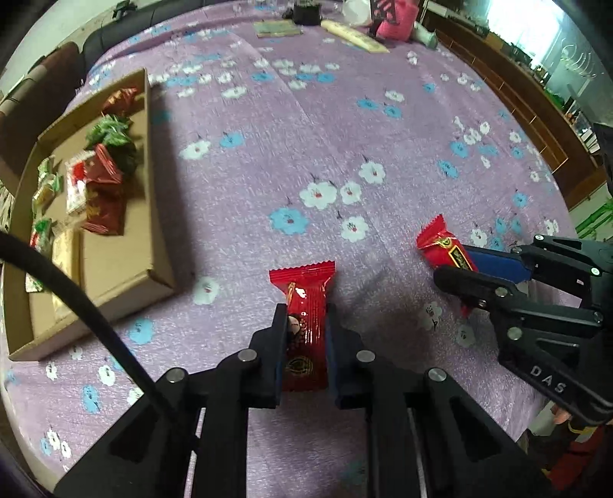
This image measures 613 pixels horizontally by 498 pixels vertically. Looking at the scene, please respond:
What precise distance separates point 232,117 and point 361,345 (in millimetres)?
211

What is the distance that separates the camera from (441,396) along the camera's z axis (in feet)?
0.18

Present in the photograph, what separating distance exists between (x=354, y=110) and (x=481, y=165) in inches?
6.13

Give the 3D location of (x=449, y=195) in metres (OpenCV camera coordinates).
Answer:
(0.128, -0.050, 0.174)

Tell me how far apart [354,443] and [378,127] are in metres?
0.26

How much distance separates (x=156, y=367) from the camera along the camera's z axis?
0.11 metres

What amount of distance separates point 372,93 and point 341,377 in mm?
279

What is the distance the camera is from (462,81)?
0.26m

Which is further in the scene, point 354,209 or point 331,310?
point 354,209

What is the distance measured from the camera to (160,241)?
11.9 centimetres

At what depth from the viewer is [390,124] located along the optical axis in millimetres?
200

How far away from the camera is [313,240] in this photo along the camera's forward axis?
14.9cm

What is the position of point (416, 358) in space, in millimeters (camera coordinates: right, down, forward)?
(71, 67, 126)

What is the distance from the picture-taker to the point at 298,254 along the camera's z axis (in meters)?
0.14

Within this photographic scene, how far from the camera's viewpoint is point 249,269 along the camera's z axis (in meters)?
0.14

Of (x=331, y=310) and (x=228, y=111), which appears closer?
(x=331, y=310)

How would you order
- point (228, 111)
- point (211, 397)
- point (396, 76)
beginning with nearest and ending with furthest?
point (211, 397) → point (228, 111) → point (396, 76)

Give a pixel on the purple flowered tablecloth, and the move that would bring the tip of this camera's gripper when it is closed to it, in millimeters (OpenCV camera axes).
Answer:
(307, 153), offset (2, -113, 45)
